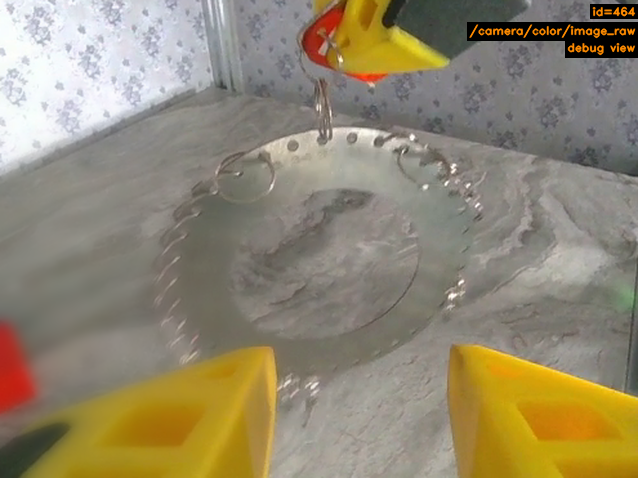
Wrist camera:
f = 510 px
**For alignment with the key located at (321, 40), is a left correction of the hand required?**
yes

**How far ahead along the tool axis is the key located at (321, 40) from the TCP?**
Close to 10.8 centimeters.

